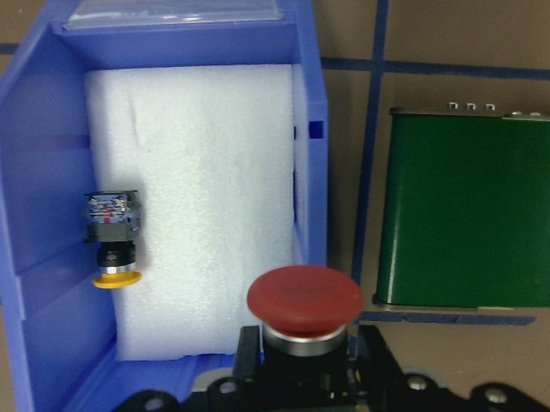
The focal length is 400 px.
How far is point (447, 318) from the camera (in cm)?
39.9
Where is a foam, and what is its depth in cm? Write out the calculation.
Position in the image: (198, 137)
Opposite edges: (188, 67), (198, 352)
Apparent size = √((198 − 188)² + (352 − 67)²) = 285 px
Actual size ≈ 25.2 cm
Distance = focal length × actual size ÷ apparent size = 400 × 25.2 ÷ 285 = 35.4 cm
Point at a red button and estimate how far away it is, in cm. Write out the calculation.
Position in the image: (302, 300)
Opposite edges: (247, 301), (362, 301)
Apparent size = 362 − 247 = 115 px
Actual size ≈ 4.3 cm
Distance = focal length × actual size ÷ apparent size = 400 × 4.3 ÷ 115 = 15.0 cm
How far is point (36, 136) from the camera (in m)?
0.273
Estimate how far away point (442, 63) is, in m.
0.353
